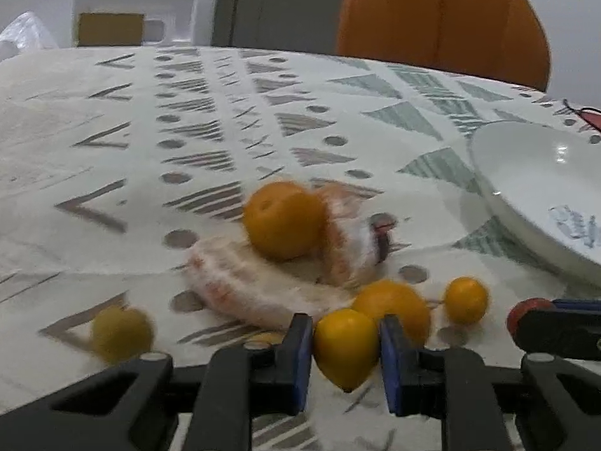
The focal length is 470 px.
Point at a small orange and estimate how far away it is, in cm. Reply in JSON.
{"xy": [284, 217], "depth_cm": 23.2}
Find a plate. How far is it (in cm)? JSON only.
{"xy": [581, 209], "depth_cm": 36.5}
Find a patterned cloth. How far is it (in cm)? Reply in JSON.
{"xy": [62, 194], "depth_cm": 24.1}
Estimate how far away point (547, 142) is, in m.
0.392
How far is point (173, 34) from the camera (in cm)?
150.3
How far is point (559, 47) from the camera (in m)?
1.196
